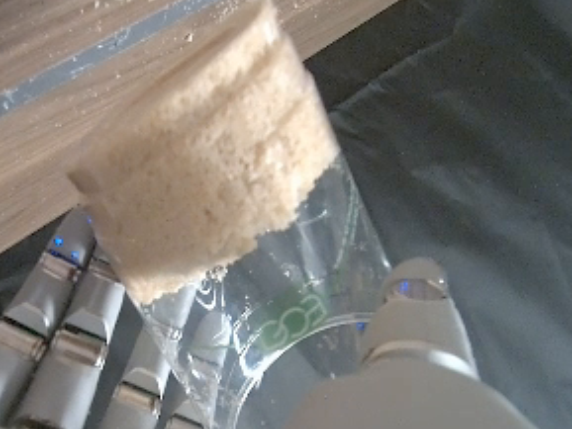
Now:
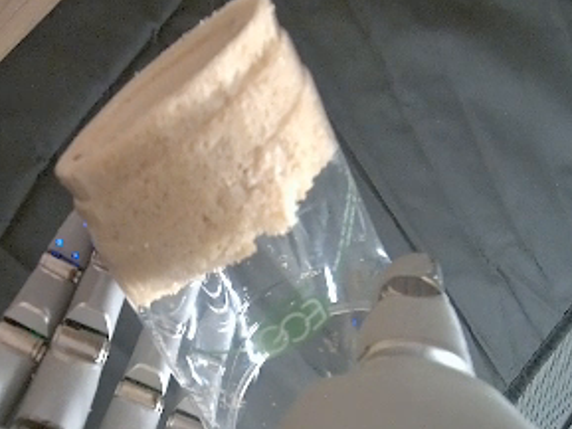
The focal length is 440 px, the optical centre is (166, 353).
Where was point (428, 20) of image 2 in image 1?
[441, 238]
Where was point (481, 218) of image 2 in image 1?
hidden
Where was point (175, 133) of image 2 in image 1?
moved
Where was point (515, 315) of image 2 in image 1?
out of view
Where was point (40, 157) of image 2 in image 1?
hidden
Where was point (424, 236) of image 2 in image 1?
hidden
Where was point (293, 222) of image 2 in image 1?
moved
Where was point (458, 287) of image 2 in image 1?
out of view
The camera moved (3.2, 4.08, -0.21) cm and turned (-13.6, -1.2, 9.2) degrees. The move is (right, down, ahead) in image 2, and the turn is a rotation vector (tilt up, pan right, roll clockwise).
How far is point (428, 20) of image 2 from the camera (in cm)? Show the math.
Match in image 1: (441, 238)
Lens distortion: small, but non-square pixels can throw off triangulation
Depth by eye ~ 61.4 cm
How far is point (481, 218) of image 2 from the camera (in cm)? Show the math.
Match in image 1: hidden, so can't triangulate
Depth by eye ~ 69.9 cm
